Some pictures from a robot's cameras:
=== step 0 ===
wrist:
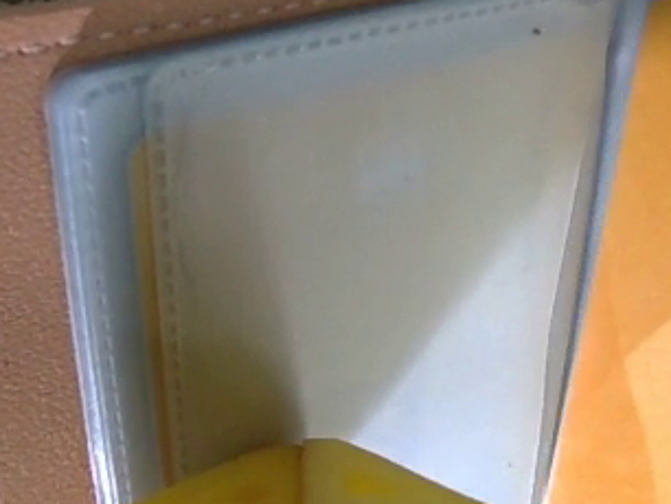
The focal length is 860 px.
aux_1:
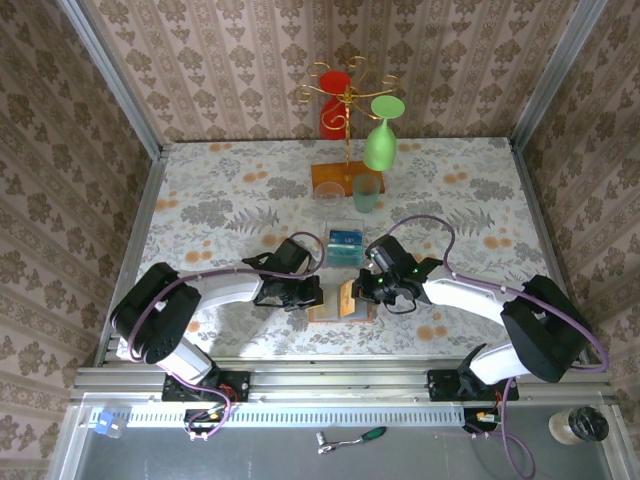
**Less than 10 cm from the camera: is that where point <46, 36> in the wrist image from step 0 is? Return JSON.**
{"value": true}

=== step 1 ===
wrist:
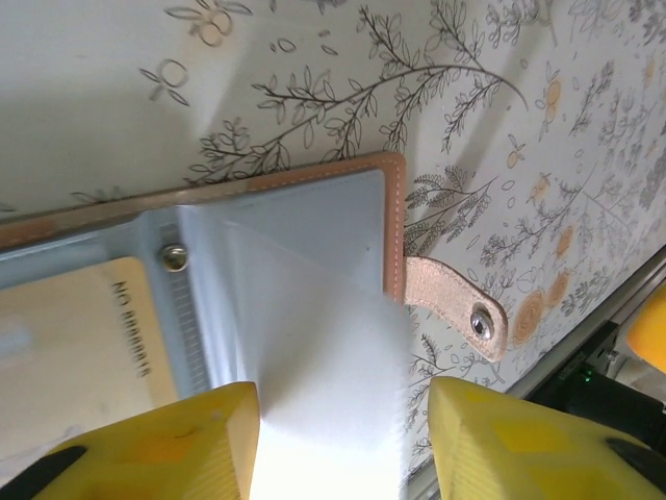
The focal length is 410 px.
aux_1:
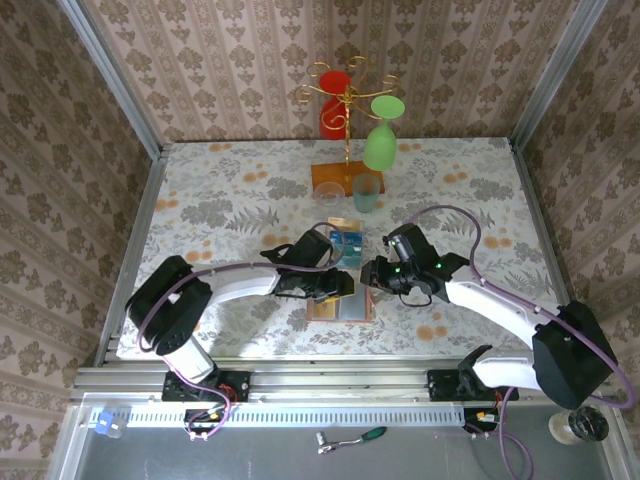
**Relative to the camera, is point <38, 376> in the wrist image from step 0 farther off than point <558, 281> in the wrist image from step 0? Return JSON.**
{"value": false}

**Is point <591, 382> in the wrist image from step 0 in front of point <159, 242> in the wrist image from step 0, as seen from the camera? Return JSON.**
{"value": false}

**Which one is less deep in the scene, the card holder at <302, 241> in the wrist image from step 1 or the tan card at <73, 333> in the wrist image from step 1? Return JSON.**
{"value": "tan card"}

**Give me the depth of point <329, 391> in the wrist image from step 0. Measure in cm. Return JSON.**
{"value_cm": 10.1}

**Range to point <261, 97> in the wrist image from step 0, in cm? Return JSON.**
{"value_cm": 7.9}

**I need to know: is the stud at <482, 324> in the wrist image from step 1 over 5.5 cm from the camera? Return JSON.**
{"value": true}

